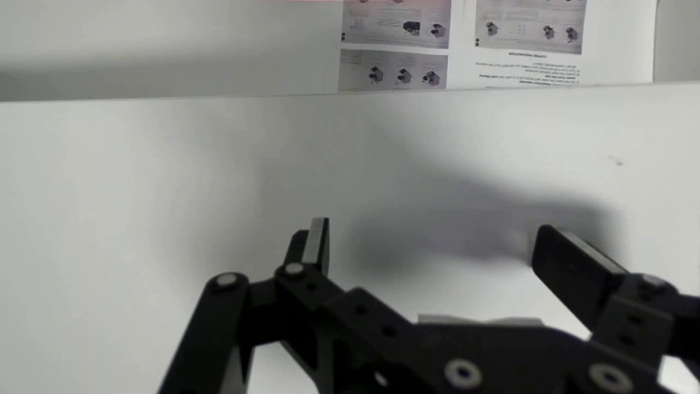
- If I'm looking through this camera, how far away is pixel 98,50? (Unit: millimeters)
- 599 mm
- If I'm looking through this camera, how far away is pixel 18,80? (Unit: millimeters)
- 600 mm
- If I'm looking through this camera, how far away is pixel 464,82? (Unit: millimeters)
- 590 mm
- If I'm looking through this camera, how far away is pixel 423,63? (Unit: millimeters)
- 591 mm
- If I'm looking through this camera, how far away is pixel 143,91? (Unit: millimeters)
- 596 mm
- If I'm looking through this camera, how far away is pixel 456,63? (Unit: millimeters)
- 591 mm
